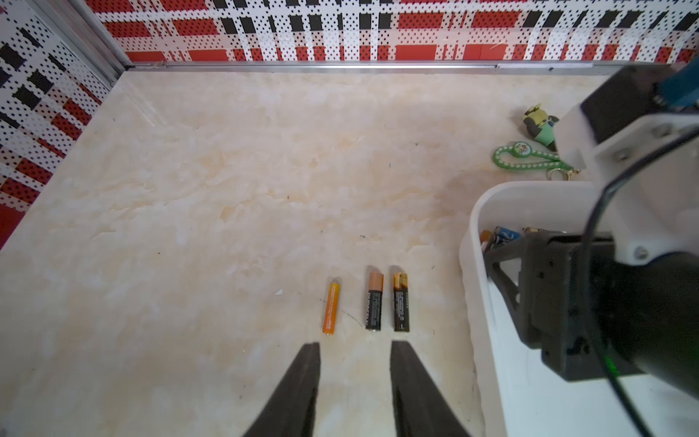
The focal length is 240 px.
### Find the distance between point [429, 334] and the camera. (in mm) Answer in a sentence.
I'd say 223 mm.

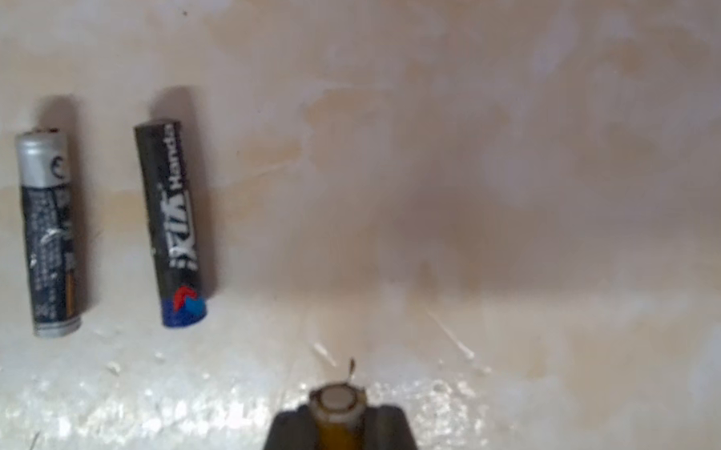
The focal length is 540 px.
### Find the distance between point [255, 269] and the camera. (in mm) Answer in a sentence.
I'd say 129 mm.

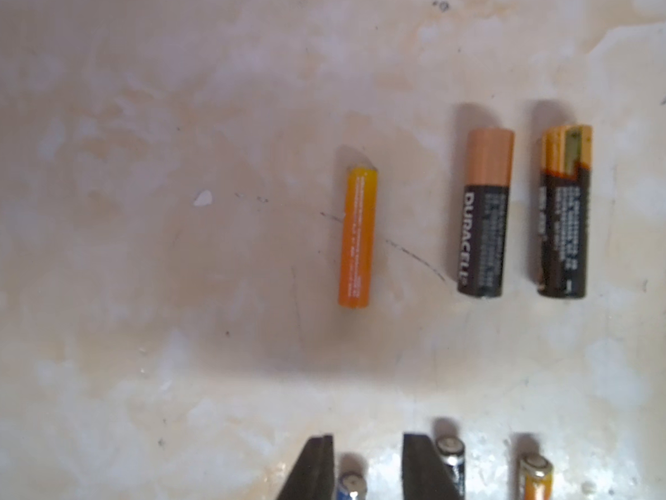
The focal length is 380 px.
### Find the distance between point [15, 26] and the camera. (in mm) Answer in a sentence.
I'd say 140 mm.

